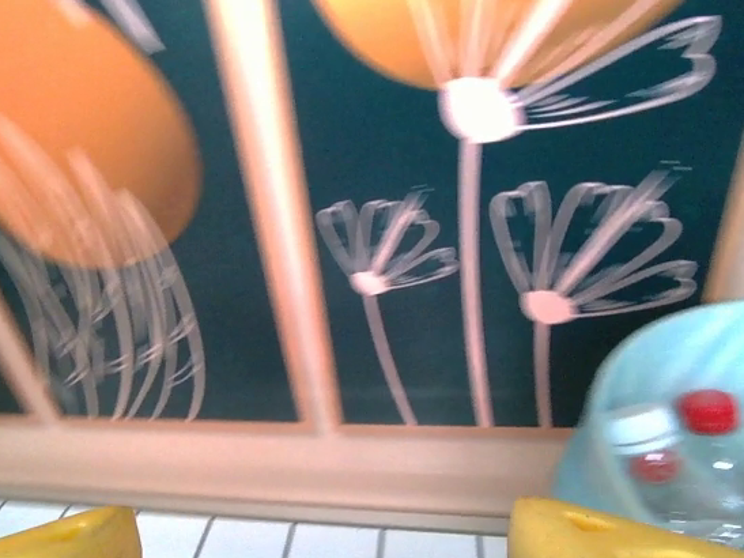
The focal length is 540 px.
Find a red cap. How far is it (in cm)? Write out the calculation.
Position in the image: (709, 411)
Endpoints: (707, 389), (707, 434)
Apparent size = 434 - 389 = 45 px
Physical size ≈ 2.8 cm
Distance = focal length * physical size / apparent size = 540 * 2.8 / 45 = 33.6 cm
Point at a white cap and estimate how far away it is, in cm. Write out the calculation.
Position in the image: (642, 428)
Endpoints: (636, 406), (646, 453)
Apparent size = sqrt((646 - 636)^2 + (453 - 406)^2) = 48 px
Physical size ≈ 2.4 cm
Distance = focal length * physical size / apparent size = 540 * 2.4 / 48 = 27.0 cm
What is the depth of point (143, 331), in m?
0.55
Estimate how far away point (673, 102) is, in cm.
34.9
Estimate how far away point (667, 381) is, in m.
0.32
